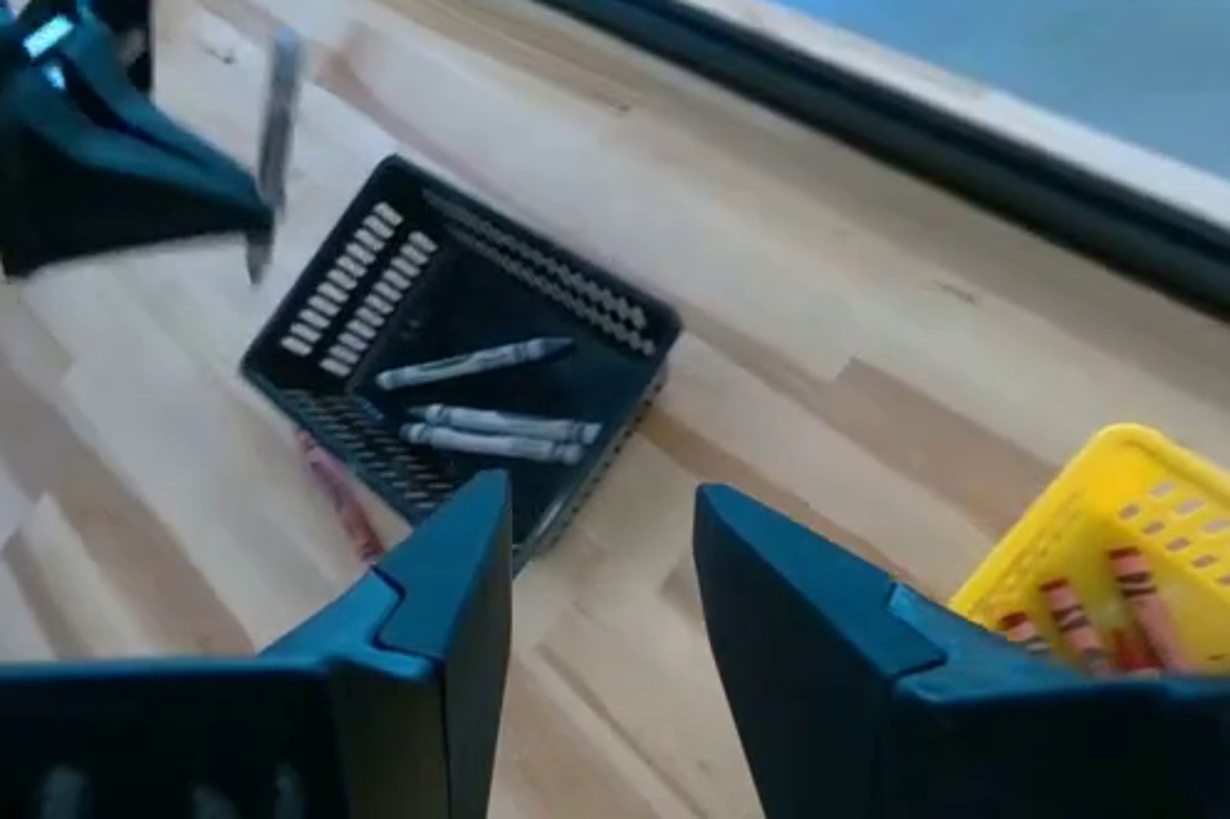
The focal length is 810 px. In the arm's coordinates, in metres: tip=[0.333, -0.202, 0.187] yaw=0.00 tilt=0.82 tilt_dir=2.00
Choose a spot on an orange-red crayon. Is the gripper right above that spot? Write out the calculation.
Orange-red crayon: at (1129, 562)
Going straight down, the gripper lands at: (806, 615)
Offset right in the picture: about 0.096 m
Offset up in the picture: about 0.012 m
Picture right, in the arm's axes = (cos(yaw), sin(yaw)) = (cos(0.00), sin(0.00)) = (1.000, 0.000)
Picture up, in the arm's axes = (-sin(yaw), cos(yaw)) = (0.000, 1.000)
Move = offset right * picture right + offset up * picture up = 0.096 * (1.000, 0.000) + 0.012 * (0.000, 1.000) = (0.096, 0.012) m
New position = tip + move = (0.333, -0.202) + (0.096, 0.012) = (0.429, -0.190) m
Distance to move = sqrt(0.096^2 + 0.012^2) = 0.097 m
Lined up (within 0.02 m)? 0.097 >= 0.02, so no
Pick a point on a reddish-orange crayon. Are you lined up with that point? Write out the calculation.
Reddish-orange crayon: at (365, 538)
Going straight down, the gripper lands at: (806, 615)
Offset right in the picture: about -0.181 m
Offset up in the picture: about 0.037 m
Picture right, in the arm's axes = (cos(yaw), sin(yaw)) = (cos(0.00), sin(0.00)) = (1.000, 0.000)
Picture up, in the arm's axes = (-sin(yaw), cos(yaw)) = (0.000, 1.000)
Move = offset right * picture right + offset up * picture up = -0.181 * (1.000, 0.000) + 0.037 * (0.000, 1.000) = (-0.181, 0.037) m
New position = tip + move = (0.333, -0.202) + (-0.181, 0.037) = (0.152, -0.165) m
Distance to move = sqrt((-0.181)^2 + 0.037^2) = 0.185 m
Lined up (within 0.02 m)? 0.185 >= 0.02, so no
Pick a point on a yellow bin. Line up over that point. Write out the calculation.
Yellow bin: at (1139, 496)
Going straight down, the gripper lands at: (806, 615)
Offset right in the picture: about 0.097 m
Offset up in the picture: about 0.028 m
Picture right, in the arm's axes = (cos(yaw), sin(yaw)) = (cos(0.00), sin(0.00)) = (1.000, 0.000)
Picture up, in the arm's axes = (-sin(yaw), cos(yaw)) = (0.000, 1.000)
Move = offset right * picture right + offset up * picture up = 0.097 * (1.000, 0.000) + 0.028 * (0.000, 1.000) = (0.097, 0.028) m
New position = tip + move = (0.333, -0.202) + (0.097, 0.028) = (0.430, -0.174) m
Distance to move = sqrt(0.097^2 + 0.028^2) = 0.101 m
Lined up to begin with (within 0.02 m)? 0.101 >= 0.02, so no
